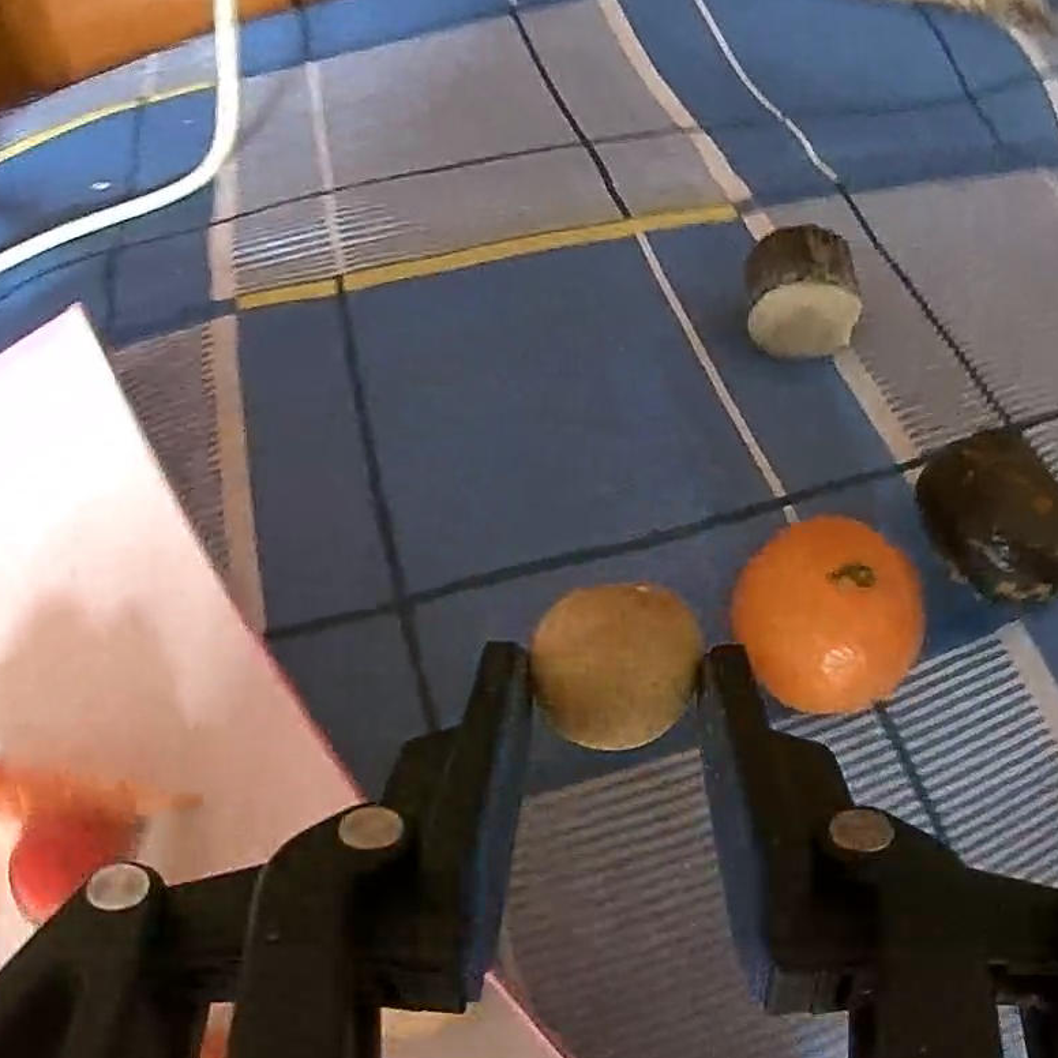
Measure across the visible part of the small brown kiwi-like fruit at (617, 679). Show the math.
Physical size ≈ 2.5 cm
Edge pixels: (612, 583), (621, 751)
Size in the image = √((621 − 612)² + (751 − 583)²) = 168 px
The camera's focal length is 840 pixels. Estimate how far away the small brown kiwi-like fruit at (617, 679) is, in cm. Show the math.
Depth = focal length × physical size ÷ size in the image = 840 × 2.5 ÷ 168 = 12.5 cm
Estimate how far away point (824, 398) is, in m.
0.226
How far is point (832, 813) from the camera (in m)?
0.079
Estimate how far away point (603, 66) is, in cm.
32.1
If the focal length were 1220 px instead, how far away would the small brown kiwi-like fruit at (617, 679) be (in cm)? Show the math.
Depth = focal length × physical size ÷ size in the image = 1220 × 2.5 ÷ 168 = 18.2 cm
